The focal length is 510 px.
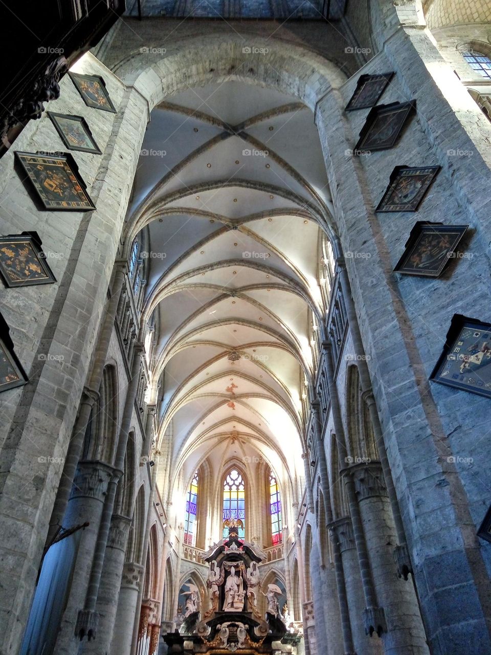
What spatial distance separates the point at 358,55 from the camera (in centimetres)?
1320

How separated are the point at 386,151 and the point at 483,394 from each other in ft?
17.7

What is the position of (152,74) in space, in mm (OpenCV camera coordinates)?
(-2292, -6211, 12516)

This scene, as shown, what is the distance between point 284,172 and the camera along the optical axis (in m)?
17.1

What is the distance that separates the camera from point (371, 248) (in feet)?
26.9

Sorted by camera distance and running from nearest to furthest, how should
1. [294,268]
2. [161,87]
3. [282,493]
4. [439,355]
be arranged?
[439,355] → [161,87] → [294,268] → [282,493]

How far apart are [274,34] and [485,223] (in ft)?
33.5

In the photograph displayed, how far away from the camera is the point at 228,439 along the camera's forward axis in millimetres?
33312

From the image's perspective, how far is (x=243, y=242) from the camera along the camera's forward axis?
2028 centimetres

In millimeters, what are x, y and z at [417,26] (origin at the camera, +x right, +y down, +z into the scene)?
(3664, -6416, 10883)

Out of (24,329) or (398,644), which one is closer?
(24,329)

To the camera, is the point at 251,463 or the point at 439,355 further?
the point at 251,463

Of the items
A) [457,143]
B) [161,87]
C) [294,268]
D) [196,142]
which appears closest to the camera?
[457,143]

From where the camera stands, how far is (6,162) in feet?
24.6

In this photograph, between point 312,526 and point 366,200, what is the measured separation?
16.6 meters

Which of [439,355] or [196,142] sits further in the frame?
[196,142]

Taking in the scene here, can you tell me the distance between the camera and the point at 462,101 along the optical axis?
8758 mm

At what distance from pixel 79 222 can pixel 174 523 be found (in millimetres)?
22436

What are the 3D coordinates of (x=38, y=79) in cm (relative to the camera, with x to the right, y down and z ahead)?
(-212, -254, 522)

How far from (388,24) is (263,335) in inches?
613

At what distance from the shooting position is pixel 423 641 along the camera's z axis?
33.7 ft

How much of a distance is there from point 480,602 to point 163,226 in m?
16.6

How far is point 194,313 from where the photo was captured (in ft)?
74.4
